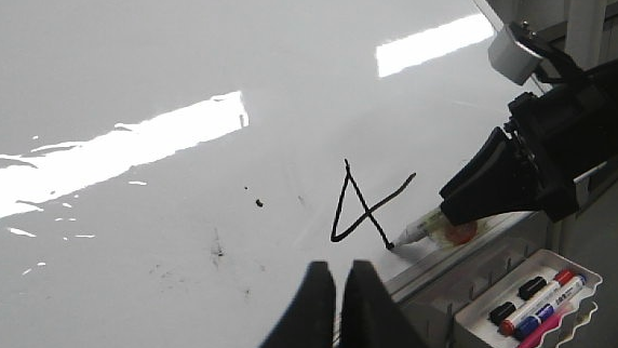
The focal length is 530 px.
gripper has to go right for the whiteboard @ x=155, y=40? -> No.
Please estimate how far the whiteboard @ x=155, y=40 lies ahead of the gripper tips along its pointing axis. Use a full sentence. -> The axial distance from the jaws to the whiteboard @ x=155, y=40 is 355 mm.
